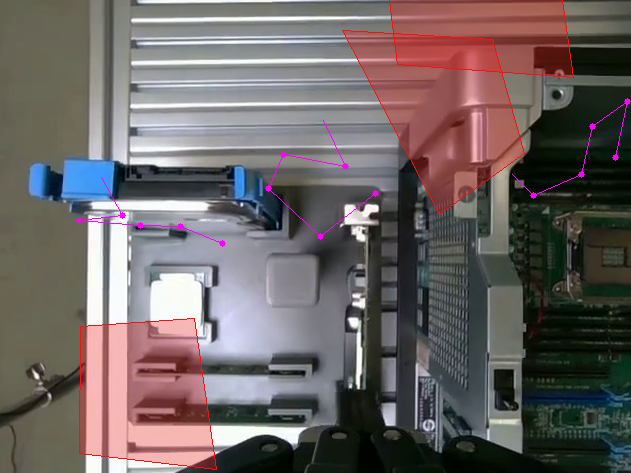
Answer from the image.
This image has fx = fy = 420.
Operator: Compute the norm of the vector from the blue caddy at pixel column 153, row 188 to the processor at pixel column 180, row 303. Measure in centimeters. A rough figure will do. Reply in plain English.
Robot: Straight line: 16 cm.
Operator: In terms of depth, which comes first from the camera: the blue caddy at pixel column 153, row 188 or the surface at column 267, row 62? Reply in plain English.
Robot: Going with the blue caddy at pixel column 153, row 188.
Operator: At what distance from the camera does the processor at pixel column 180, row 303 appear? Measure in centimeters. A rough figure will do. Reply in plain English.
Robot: The processor at pixel column 180, row 303 sits about 35 cm away.
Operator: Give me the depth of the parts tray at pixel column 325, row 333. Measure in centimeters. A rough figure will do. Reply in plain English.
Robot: Around 36 cm.
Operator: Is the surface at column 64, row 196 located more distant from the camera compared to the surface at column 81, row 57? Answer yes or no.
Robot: No
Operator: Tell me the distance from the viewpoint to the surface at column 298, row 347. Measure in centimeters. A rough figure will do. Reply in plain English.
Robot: Looks like 36 cm.
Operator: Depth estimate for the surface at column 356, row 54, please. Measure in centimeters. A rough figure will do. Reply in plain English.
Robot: 38 cm from the camera.
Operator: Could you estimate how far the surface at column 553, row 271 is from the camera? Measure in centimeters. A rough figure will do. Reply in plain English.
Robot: About 35 cm from the camera.
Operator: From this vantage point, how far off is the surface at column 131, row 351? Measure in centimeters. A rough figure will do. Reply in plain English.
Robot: 36 cm.
